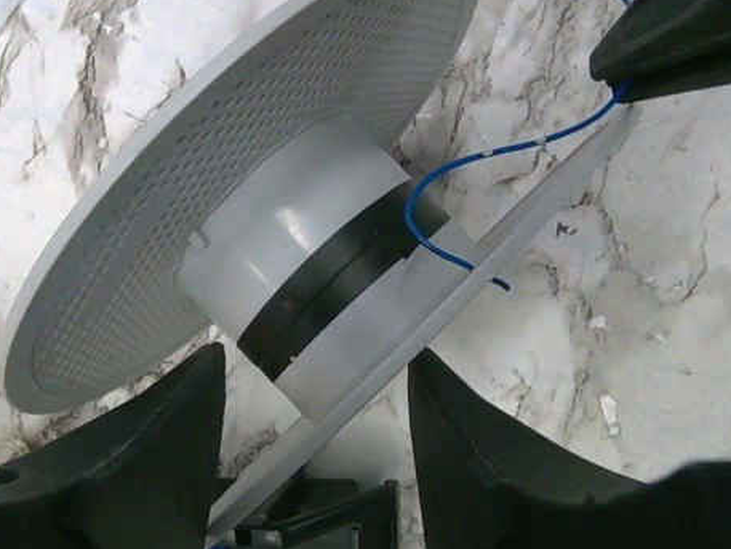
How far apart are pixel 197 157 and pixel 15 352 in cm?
6.0

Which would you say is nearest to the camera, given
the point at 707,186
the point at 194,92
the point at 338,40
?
the point at 194,92

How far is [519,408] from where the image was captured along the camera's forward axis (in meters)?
0.31

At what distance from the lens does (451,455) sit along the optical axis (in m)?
0.09

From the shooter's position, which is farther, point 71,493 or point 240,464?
point 240,464

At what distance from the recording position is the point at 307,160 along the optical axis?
170 mm

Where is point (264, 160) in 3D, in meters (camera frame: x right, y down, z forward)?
(-0.027, -0.030, 0.166)

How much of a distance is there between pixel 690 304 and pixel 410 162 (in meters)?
0.14

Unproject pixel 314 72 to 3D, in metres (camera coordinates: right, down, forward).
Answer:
(-0.012, -0.048, 0.150)

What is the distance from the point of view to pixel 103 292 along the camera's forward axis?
0.15 meters

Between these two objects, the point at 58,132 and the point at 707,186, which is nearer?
the point at 707,186

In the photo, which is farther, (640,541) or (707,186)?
(707,186)

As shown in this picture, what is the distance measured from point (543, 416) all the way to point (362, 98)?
189 mm

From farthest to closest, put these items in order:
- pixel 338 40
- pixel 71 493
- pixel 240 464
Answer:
pixel 240 464, pixel 338 40, pixel 71 493

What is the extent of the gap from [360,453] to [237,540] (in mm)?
87

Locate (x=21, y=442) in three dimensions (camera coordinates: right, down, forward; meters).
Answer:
(-0.200, 0.097, 0.353)

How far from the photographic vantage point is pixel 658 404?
0.29 metres

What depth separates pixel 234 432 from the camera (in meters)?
0.33

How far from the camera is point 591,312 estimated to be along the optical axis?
11.67 inches

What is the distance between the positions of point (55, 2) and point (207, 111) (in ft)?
0.90

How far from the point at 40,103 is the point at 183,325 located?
206 millimetres

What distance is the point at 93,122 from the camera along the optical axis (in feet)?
1.10

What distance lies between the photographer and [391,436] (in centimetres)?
31.8
